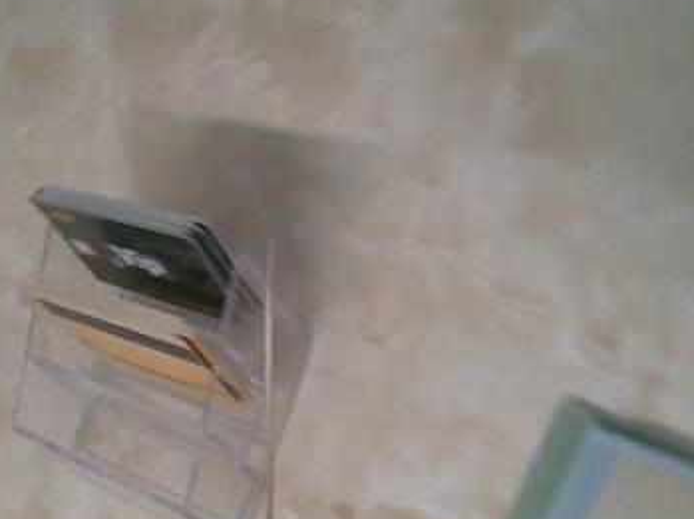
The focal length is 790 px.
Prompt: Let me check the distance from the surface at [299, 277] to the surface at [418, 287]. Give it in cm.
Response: 5.4 cm

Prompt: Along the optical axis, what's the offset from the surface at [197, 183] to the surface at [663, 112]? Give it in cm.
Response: -8.3 cm

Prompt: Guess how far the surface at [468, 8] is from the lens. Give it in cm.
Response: 33.8 cm

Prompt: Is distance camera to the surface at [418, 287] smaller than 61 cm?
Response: yep

